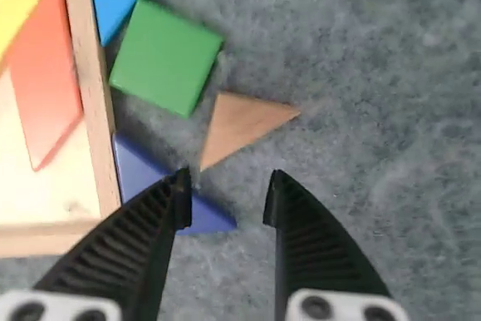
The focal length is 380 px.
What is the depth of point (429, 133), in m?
0.16
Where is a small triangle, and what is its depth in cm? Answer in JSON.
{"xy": [242, 125], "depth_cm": 15.8}
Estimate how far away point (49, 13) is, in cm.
14.6
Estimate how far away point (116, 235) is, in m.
0.09
